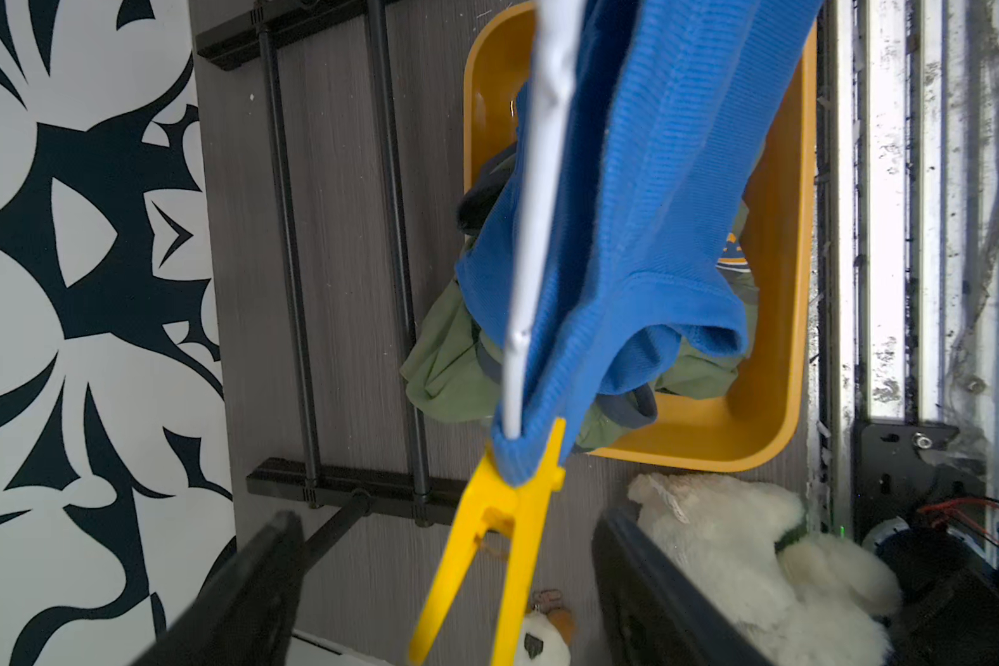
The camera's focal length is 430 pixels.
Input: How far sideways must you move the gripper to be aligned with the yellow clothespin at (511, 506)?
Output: Right by 16 millimeters
